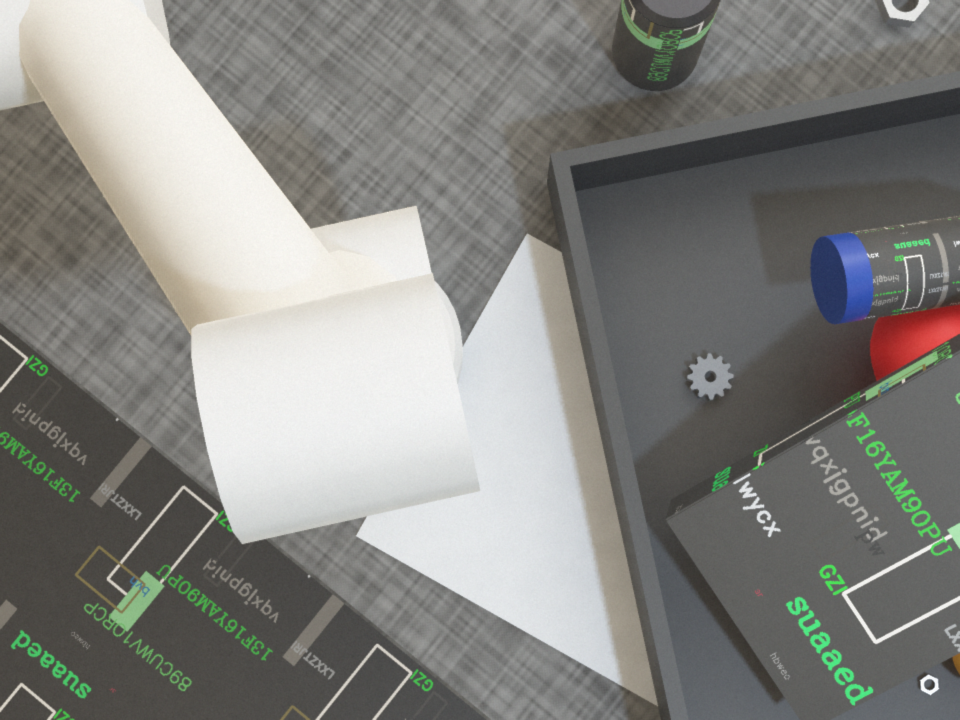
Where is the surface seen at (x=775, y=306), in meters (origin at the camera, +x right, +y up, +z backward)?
(0.176, 0.032, -1.089)

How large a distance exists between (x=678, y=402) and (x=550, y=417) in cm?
7.6

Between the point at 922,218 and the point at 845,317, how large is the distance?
0.463ft

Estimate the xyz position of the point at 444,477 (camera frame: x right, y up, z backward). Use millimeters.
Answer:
(-13, -43, -672)

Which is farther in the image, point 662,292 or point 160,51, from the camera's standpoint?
point 662,292

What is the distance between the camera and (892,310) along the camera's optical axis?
39.14 inches

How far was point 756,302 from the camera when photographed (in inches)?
42.91

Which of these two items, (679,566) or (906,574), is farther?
(679,566)

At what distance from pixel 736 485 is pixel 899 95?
24.2 centimetres

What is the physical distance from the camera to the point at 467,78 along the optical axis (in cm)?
111.4

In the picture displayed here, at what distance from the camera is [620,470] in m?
1.01

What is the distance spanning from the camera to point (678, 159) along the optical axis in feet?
3.51

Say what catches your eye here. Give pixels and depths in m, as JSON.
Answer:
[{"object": "gear", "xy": [716, 371], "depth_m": 1.076}]

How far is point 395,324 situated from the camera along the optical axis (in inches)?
26.13

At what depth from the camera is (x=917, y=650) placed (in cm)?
99.2

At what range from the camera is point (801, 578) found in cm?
99.4

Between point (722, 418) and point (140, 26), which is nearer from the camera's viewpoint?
point (140, 26)

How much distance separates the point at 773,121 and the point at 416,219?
25.2 centimetres
